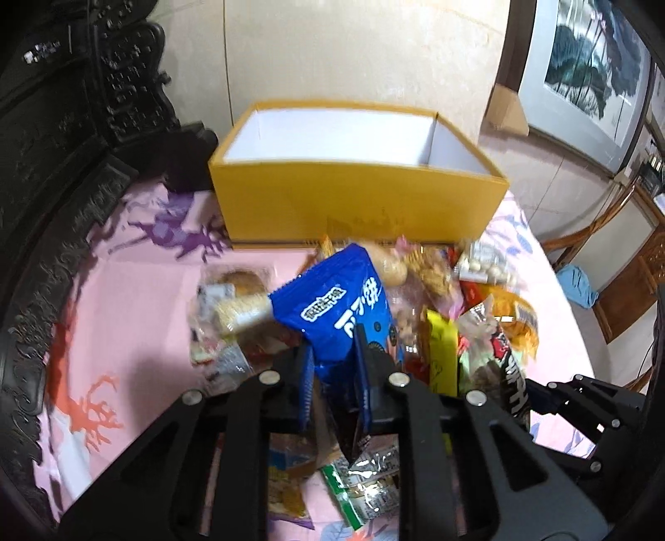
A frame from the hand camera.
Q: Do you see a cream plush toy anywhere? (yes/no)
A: no
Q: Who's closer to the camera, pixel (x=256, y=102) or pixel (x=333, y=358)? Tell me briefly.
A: pixel (x=333, y=358)
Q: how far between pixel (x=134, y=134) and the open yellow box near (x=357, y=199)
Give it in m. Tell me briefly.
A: Estimated: 0.368 m.
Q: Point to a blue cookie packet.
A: (x=336, y=308)
